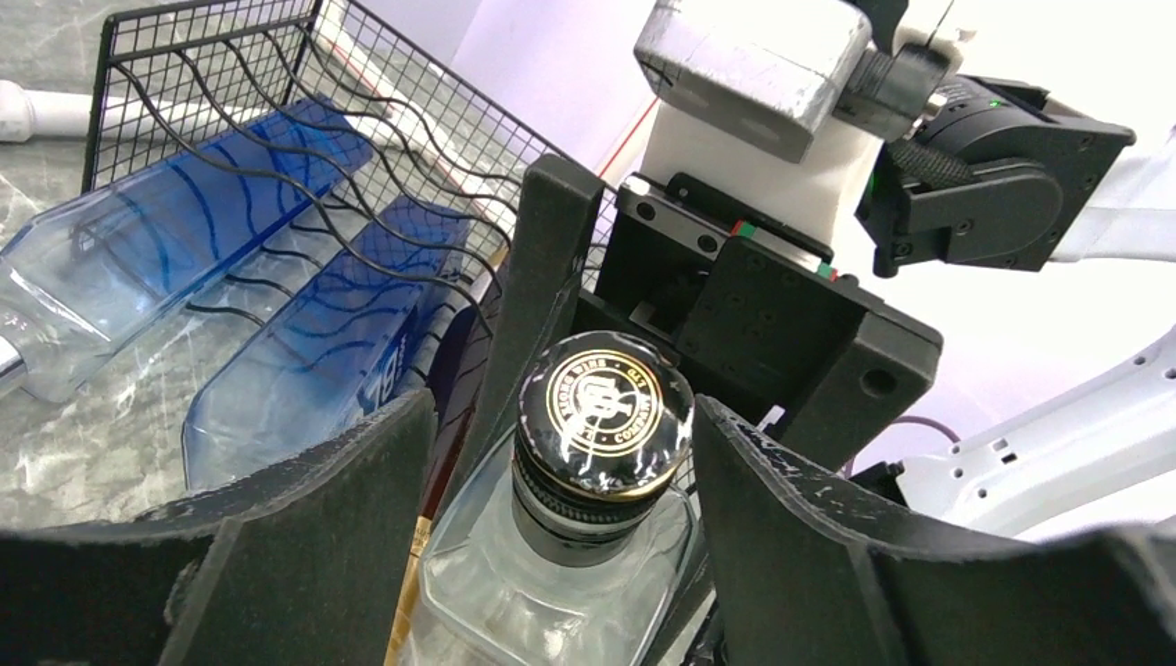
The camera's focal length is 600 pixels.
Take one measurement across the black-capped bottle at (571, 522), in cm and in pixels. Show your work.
True size ≈ 6.5 cm
Edge pixels: (470, 478), (679, 571)
Apparent size = √((679 − 470)² + (571 − 478)²) = 229 px
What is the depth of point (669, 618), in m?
0.17
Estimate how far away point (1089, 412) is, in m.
0.35
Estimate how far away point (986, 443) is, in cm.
38.3
